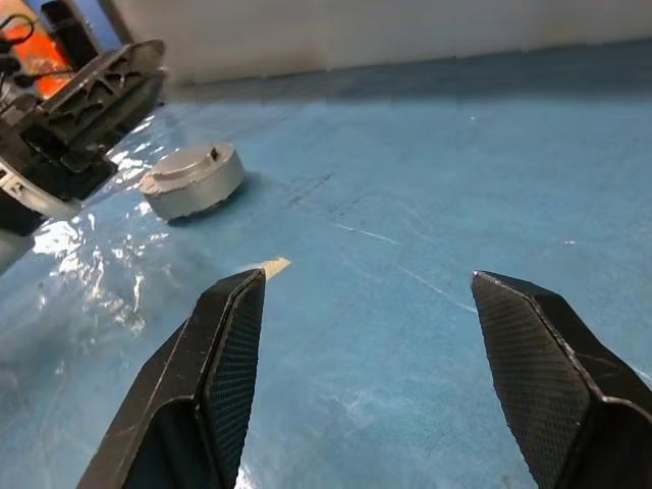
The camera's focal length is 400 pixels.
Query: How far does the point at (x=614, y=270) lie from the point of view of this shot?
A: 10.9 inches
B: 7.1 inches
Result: B
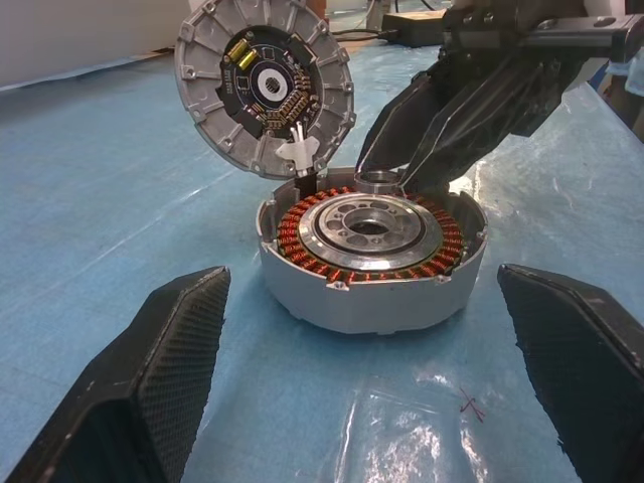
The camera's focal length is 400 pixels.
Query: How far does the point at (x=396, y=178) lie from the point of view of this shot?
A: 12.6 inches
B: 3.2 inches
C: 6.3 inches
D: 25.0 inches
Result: C
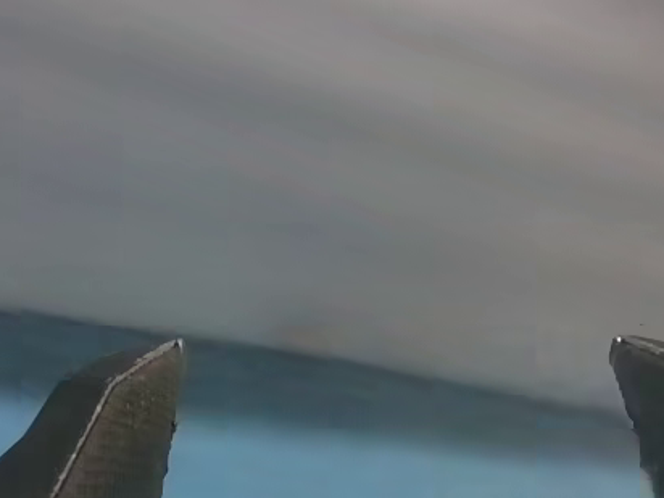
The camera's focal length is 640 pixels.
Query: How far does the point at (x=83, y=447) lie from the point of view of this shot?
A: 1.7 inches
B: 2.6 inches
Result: B
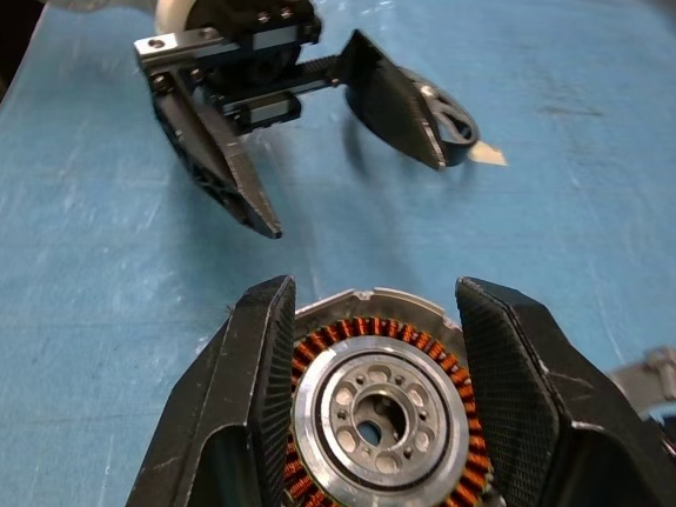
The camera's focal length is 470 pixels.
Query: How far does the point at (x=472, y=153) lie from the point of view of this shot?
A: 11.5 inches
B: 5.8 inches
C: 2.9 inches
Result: A
